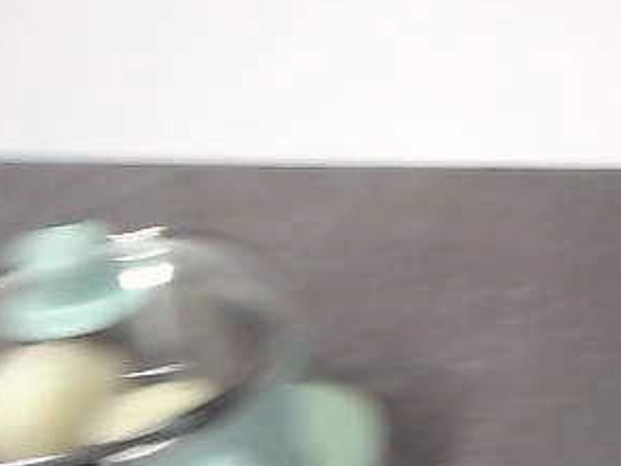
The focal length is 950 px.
How far away does point 263,227 sit from the point where this was shot, in centimetres? No need to be exact. Reply in plain English. Its depth is about 75 cm.
Which one's further back, point 530,388 or point 592,259? Reply in plain English. Looks like point 592,259.
Check: point 162,153 nearer than 44 cm to camera? Write 1 for yes and 0 for no. 0
Is point 176,403 further away from the camera than point 590,109? Write 1 for yes and 0 for no. 0
